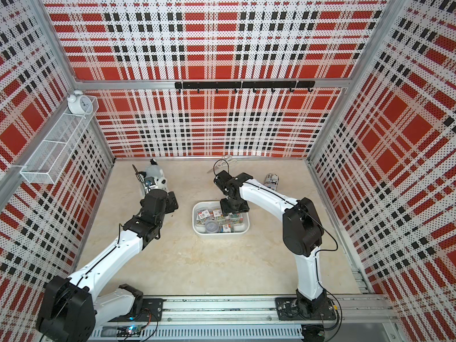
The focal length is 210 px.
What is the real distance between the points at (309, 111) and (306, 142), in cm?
20.1
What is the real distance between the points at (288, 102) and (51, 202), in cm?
110.8
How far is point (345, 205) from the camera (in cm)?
99.8
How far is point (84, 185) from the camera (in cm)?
100.9
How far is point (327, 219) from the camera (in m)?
0.997
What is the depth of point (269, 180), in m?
1.093
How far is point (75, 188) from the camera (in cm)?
94.3
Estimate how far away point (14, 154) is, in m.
0.638
